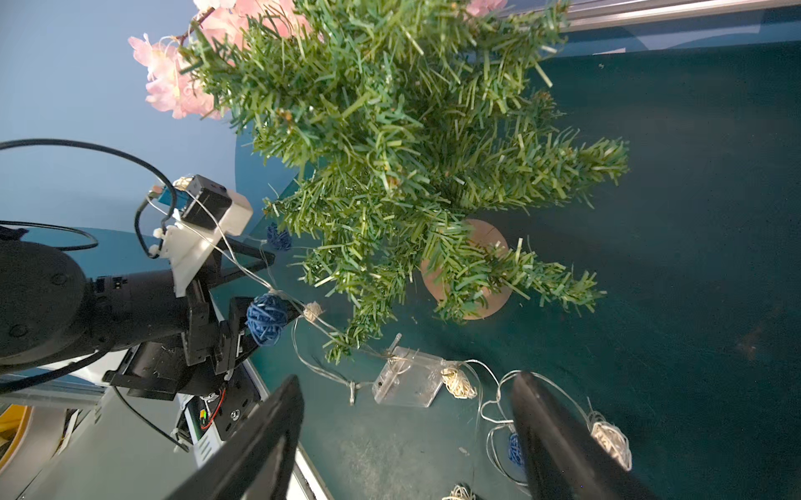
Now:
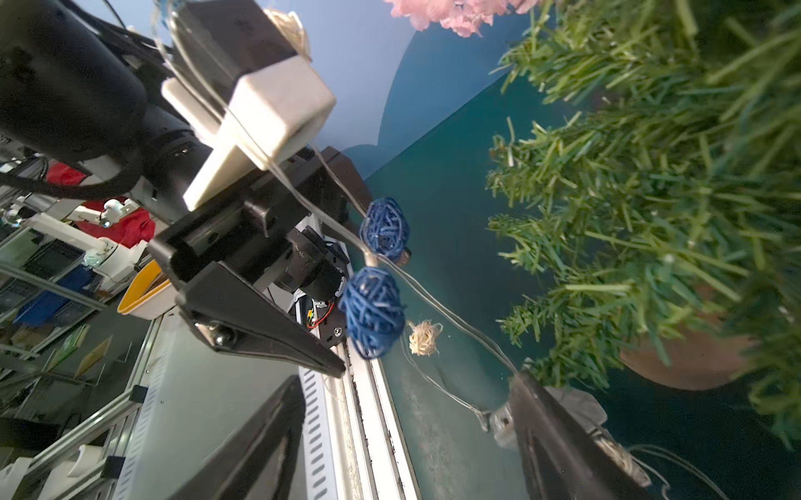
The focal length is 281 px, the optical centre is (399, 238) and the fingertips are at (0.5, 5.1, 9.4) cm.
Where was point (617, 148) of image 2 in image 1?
[341, 182]
